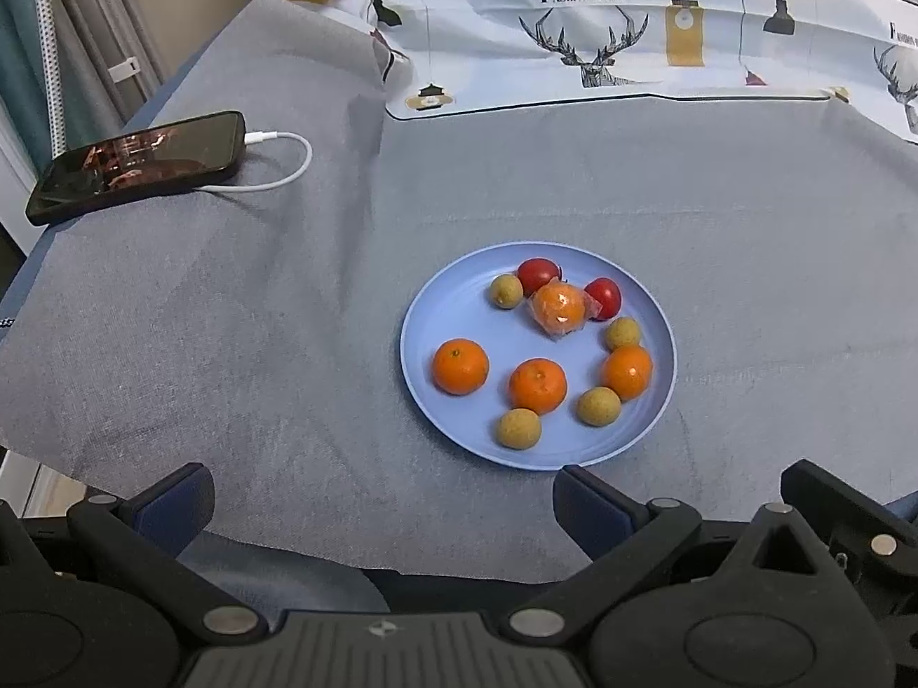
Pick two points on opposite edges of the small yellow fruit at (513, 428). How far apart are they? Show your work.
Physical size ≈ 2.9 cm
Edge pixels: (496, 428), (541, 428)
Size in pixels = 541 − 496 = 45 px
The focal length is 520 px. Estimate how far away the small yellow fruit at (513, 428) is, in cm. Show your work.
Distance from the camera = focal length × physical size ÷ size in pixels = 520 × 2.9 ÷ 45 = 33.5 cm
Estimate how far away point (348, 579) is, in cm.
27.3
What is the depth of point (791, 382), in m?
0.323
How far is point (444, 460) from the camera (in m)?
0.333
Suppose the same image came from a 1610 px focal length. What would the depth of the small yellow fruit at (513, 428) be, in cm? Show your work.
Distance from the camera = focal length × physical size ÷ size in pixels = 1610 × 2.9 ÷ 45 = 103.8 cm
